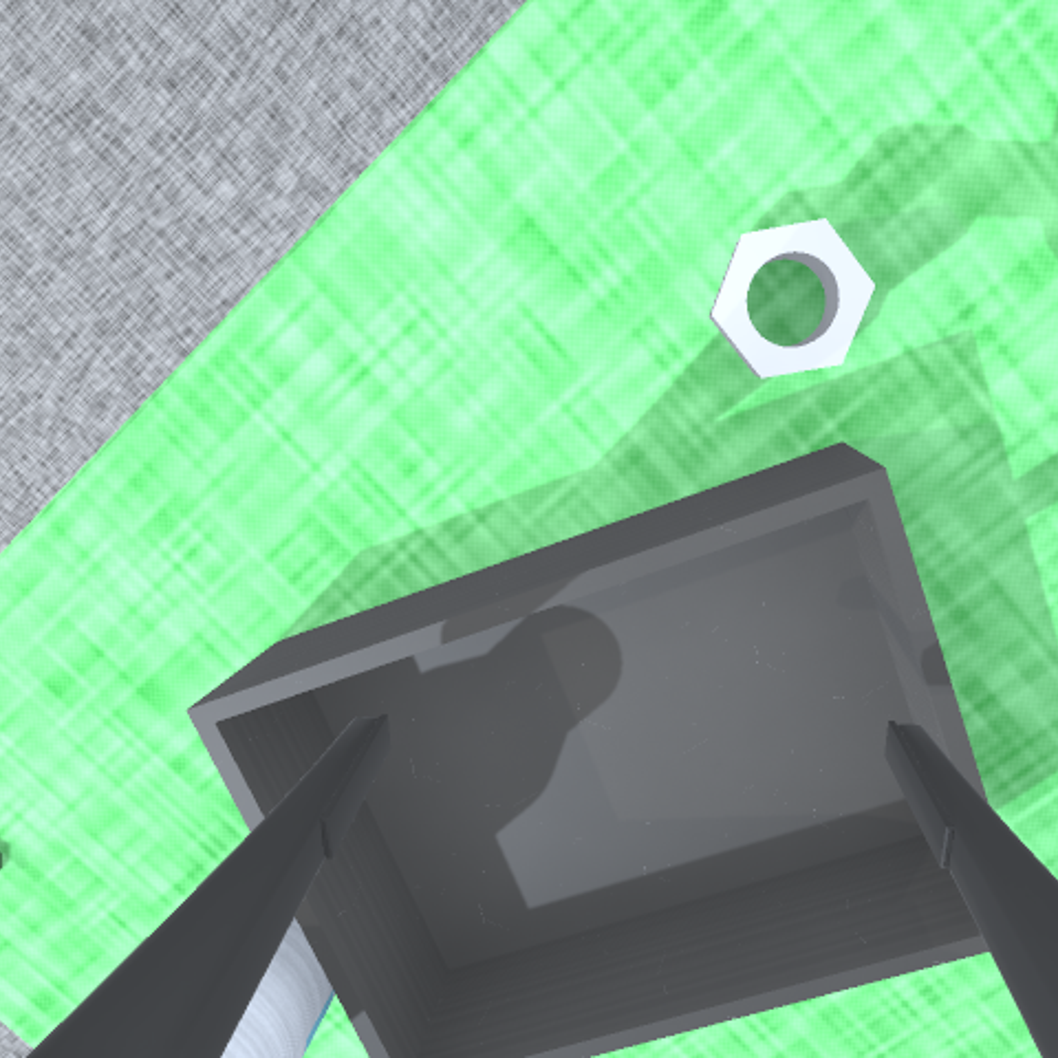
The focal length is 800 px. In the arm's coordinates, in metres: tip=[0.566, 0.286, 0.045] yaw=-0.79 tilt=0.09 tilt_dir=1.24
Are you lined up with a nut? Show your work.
Nut: at (836, 285)
Spot straight below the gripper: (646, 634)
Error right in the picture ≈ 0.042 m
Error up in the picture ≈ 0.089 m
Picture right, in the arm's axes = (cos(yaw), sin(yaw)) = (cos(-0.79), sin(-0.79)) = (0.704, -0.710)
Picture up, in the arm's axes = (-sin(yaw), cos(yaw)) = (0.710, 0.704)
Move = error right × picture right + error up × picture up = 0.042 × (0.704, -0.710) + 0.089 × (0.710, 0.704) = (0.093, 0.033) m
Goal = tip + move = (0.566, 0.286) + (0.093, 0.033) = (0.659, 0.319) m
Length of the move = √(0.093² + 0.033²) = 0.099 m
Lined up (within 0.02 m)? 0.099 ≥ 0.02, so no
